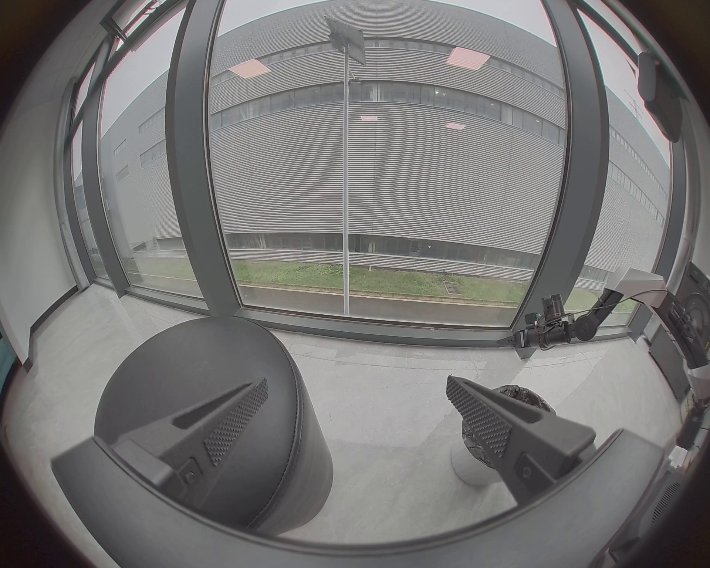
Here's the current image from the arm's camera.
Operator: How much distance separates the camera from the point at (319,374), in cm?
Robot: 66.2cm
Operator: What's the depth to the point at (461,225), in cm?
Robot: 61.5cm
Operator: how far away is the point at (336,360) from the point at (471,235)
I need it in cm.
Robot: 69.6cm
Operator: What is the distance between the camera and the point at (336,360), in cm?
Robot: 72.0cm
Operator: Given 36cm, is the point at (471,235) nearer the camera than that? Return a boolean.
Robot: false
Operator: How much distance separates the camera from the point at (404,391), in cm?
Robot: 60.6cm
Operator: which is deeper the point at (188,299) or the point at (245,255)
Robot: the point at (188,299)
